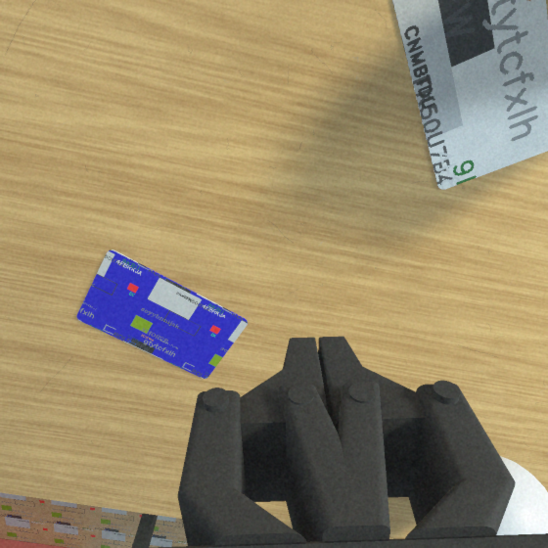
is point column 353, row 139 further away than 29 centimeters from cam No
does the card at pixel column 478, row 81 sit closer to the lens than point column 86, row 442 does Yes
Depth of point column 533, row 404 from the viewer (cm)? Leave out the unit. 26.2
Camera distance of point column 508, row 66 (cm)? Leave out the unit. 16.9
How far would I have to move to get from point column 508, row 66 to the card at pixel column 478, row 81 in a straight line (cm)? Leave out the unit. 1.2
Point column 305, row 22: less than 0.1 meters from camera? No
